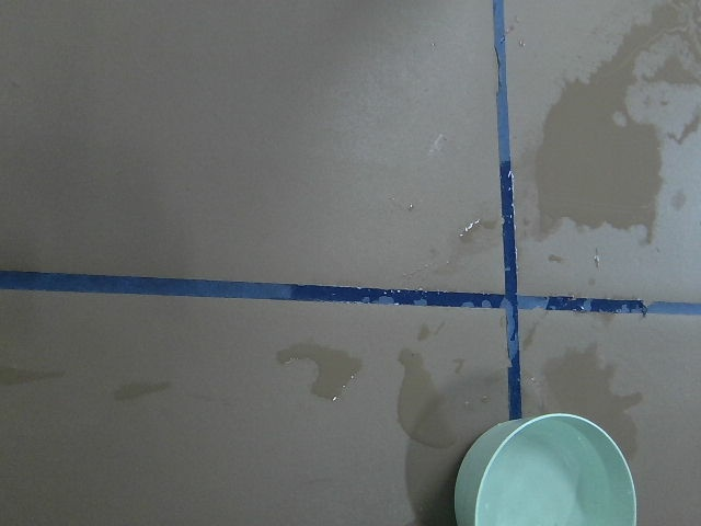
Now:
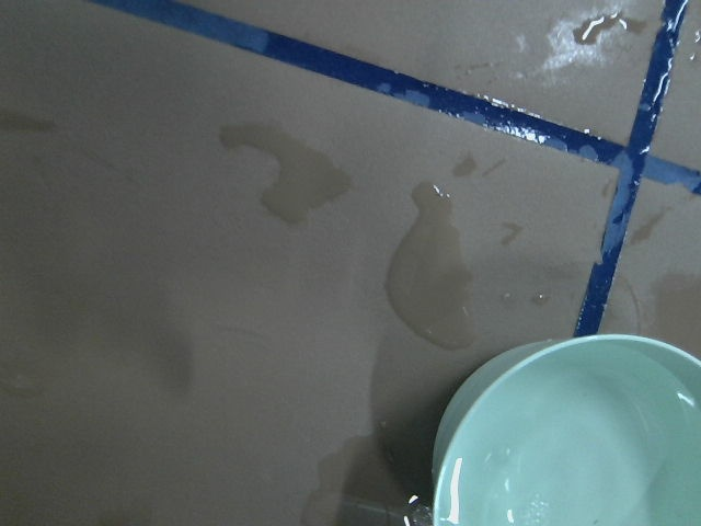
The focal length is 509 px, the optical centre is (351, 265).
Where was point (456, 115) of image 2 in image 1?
[410, 304]
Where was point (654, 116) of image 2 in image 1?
[514, 273]
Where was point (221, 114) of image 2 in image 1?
[274, 344]
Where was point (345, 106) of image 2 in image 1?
[346, 317]
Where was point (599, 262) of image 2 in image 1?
[510, 366]
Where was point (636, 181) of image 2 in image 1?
[516, 312]
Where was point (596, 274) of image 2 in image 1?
[510, 373]
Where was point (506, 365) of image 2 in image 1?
[487, 451]
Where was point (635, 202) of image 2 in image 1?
[519, 324]
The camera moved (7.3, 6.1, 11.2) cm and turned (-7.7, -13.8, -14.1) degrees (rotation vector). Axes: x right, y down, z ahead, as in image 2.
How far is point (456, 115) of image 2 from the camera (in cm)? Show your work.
Same point in image 1: (410, 304)
Lens distortion: small
Corrected for the turn = (410, 304) rotated by (7.7, 13.8, 14.1) degrees = (535, 266)
Shift in y = 266 - 115 = 151 px
Pixels from centre = 266 - 265 = 1 px
Depth = (focal length * move down - pixels from centre * move ahead) / shift = (509 * 6.1 - 1 * 11.2) / 151 = (3104.9 - 11.2) / 151 = 3093.7 / 151 = 20.5 cm
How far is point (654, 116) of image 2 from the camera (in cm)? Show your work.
Same point in image 1: (514, 273)
Lens distortion: small
Corrected for the turn = (514, 273) rotated by (7.7, 13.8, 14.1) degrees = (664, 262)
Shift in y = 262 - 116 = 146 px
Pixels from centre = 262 - 265 = -3 px
Depth = (focal length * move down - pixels from centre * move ahead) / shift = (509 * 6.1 - (-3) * 11.2) / 146 = (3104.9 - (-33.6)) / 146 = 3138.5 / 146 = 21.5 cm
